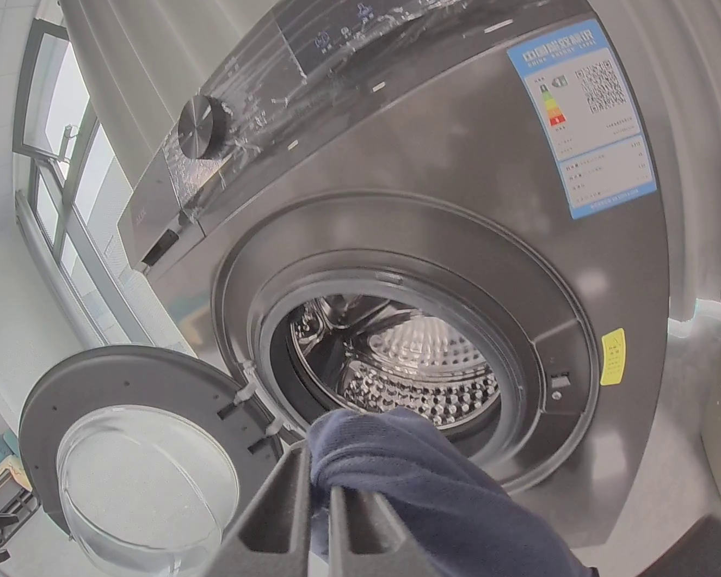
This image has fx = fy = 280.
Okay, how far behind the spot at pixel 468,111 does the spot at pixel 136,137 sit?
(1) 15 inches
(2) 79 inches
(3) 26 inches
(4) 46 inches
(3)
farther from camera: the spot at pixel 327,470 or the spot at pixel 400,276?
(1) the spot at pixel 327,470
(2) the spot at pixel 400,276
(2)
Please tell me the depth of the spot at pixel 452,350 as seen from the camera.
(1) 12 inches
(2) 23 inches
(2)
